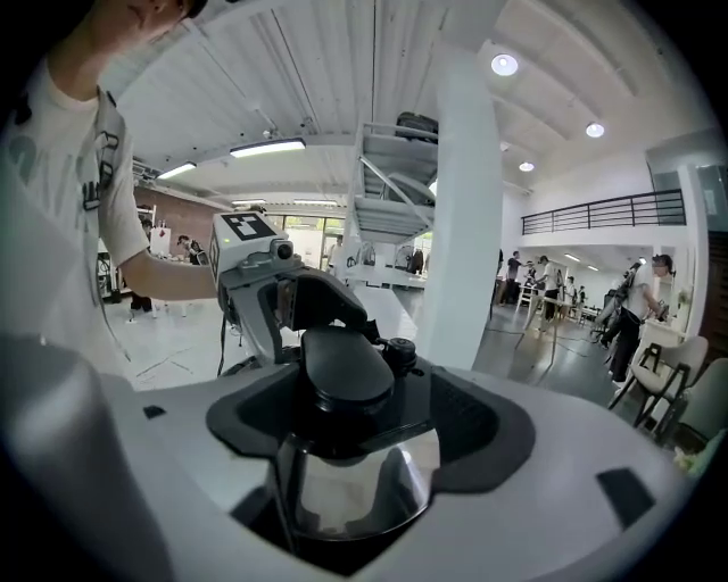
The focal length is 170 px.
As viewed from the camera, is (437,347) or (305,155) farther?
(305,155)

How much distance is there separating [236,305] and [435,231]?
846 millimetres

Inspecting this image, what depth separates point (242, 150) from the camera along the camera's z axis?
1780 mm

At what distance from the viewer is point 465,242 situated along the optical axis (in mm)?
623

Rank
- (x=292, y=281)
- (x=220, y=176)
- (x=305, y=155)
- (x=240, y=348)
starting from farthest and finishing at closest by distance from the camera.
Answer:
(x=220, y=176) > (x=305, y=155) > (x=240, y=348) > (x=292, y=281)

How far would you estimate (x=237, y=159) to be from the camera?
266.2 centimetres

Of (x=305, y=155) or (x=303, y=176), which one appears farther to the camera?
(x=303, y=176)

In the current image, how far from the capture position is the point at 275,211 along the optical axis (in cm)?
521.3

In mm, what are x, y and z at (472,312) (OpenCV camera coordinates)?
(471, 114, 664)

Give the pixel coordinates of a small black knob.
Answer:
(398, 354)

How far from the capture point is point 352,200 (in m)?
0.84

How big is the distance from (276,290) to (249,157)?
4.26m

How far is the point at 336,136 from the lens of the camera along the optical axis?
2.00 metres

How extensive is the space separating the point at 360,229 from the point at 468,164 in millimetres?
1270

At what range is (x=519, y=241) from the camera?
4.64m

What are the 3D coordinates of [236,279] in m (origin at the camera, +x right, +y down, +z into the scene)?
(-0.130, -0.007, 0.152)

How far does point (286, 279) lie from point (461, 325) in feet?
2.39

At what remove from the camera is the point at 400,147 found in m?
0.89
